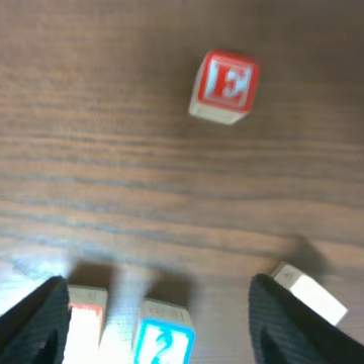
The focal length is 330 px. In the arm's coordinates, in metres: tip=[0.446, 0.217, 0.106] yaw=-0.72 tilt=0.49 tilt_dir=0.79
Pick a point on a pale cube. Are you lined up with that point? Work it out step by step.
Pale cube: at (307, 291)
Going straight down, the gripper lands at: (150, 246)
Error right in the image ~ 0.086 m
Error up in the image ~ -0.021 m
Image right, in the arm's axes = (cos(yaw), sin(yaw)) = (cos(-0.72), sin(-0.72)) = (0.752, -0.659)
Image up, in the arm's axes = (-sin(yaw), cos(yaw)) = (0.659, 0.752)
Move = error right * image right + error up * image up = 0.086 * (0.752, -0.659) + (-0.021) * (0.659, 0.752) = (0.051, -0.072) m
Goal = tip + move = (0.446, 0.217) + (0.051, -0.072) = (0.497, 0.145) m
Length of the move = sqrt(0.051**2 + (-0.072)**2) = 0.088 m
Lined up (within 0.02 m)? 0.088 >= 0.02, so no
